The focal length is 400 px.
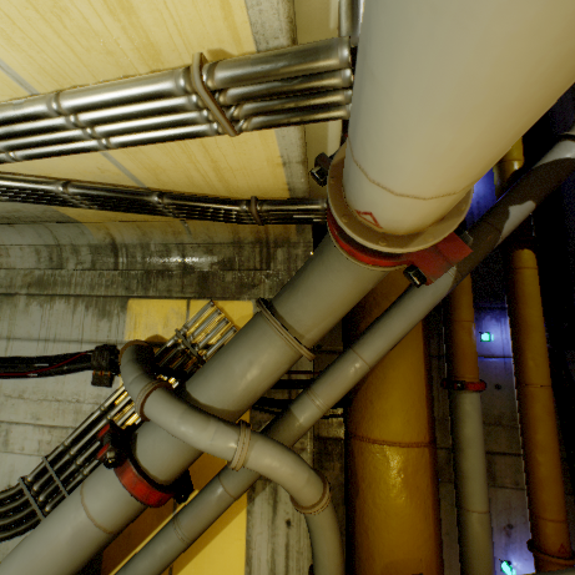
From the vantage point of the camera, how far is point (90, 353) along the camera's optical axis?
151 inches

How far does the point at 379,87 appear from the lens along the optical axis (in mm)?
945

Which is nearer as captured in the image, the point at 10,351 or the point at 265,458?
the point at 265,458

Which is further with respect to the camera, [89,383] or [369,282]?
[89,383]

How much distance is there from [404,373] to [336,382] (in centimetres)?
58

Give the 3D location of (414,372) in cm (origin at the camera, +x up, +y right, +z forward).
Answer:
(-67, 101, 348)

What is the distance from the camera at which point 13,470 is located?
3.86m

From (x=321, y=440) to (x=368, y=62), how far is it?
3770 millimetres

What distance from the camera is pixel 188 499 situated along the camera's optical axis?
3.70 meters

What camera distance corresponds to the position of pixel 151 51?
54.9 inches

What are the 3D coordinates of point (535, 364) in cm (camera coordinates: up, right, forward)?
(-62, 204, 366)

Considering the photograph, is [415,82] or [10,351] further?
[10,351]

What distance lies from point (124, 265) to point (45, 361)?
1.23 meters

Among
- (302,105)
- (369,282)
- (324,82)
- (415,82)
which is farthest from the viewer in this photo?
(369,282)

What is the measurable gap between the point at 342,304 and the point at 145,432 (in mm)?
1812

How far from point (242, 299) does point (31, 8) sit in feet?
9.65

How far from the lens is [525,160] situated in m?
4.29

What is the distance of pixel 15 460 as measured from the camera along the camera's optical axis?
3872 millimetres

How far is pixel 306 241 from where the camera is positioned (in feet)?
12.4

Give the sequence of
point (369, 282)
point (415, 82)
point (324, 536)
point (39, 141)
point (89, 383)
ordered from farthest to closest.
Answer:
point (89, 383) > point (324, 536) > point (369, 282) > point (39, 141) > point (415, 82)

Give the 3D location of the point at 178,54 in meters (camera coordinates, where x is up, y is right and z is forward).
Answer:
(0.90, -0.42, 1.41)

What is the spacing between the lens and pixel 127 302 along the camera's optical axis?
3.98 metres

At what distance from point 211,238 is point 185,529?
2.45 metres
